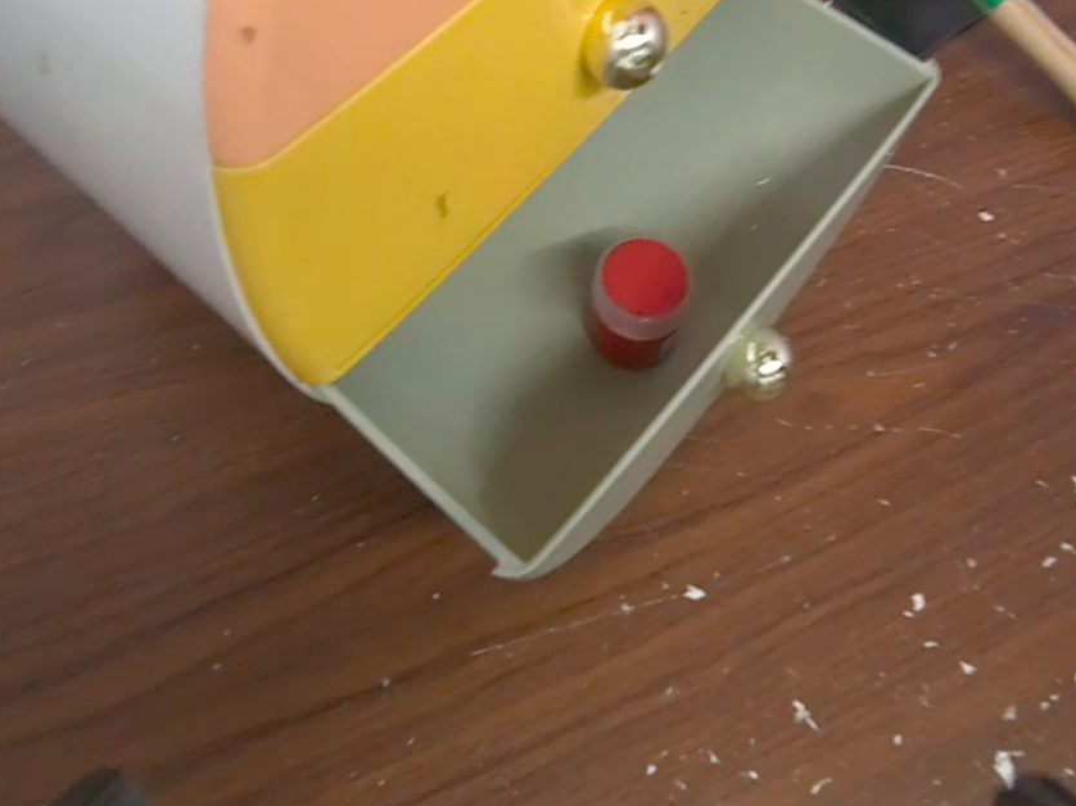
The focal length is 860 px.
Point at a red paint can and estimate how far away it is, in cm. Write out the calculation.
Pixel: (646, 280)
Endpoints: (625, 367), (651, 238)
Size in pixels = sqrt((651 - 625)**2 + (367 - 238)**2) = 132 px
True size ~ 4.4 cm
Distance from the camera = focal length * true size / size in pixels = 860 * 4.4 / 132 = 28.7 cm
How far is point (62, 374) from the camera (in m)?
0.320
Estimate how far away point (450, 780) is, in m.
0.269
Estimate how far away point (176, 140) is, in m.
0.153
